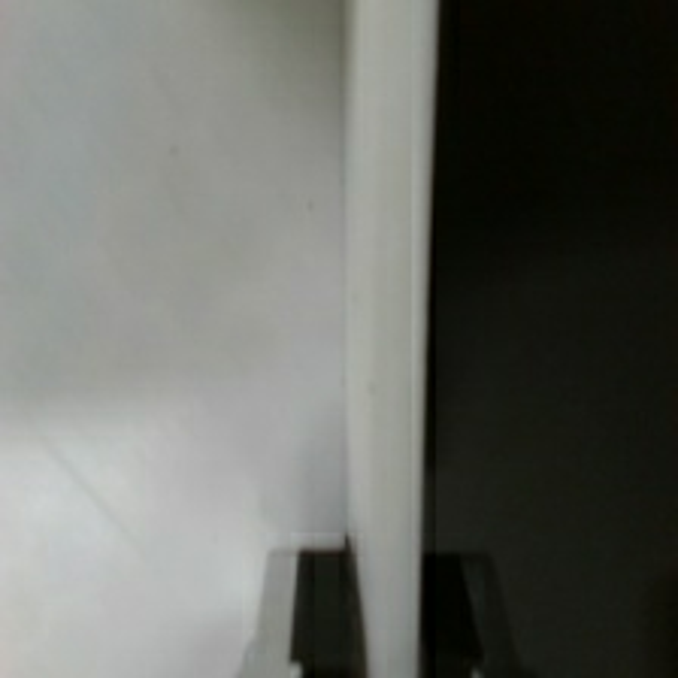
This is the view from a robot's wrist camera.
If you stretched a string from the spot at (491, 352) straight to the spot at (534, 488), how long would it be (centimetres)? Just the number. 2.2
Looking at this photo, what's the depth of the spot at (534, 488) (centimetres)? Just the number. 10.6
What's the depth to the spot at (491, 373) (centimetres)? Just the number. 10.0
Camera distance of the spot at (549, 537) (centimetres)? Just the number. 10.9
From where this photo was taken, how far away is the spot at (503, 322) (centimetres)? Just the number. 9.8
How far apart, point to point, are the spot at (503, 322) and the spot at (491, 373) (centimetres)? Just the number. 0.7
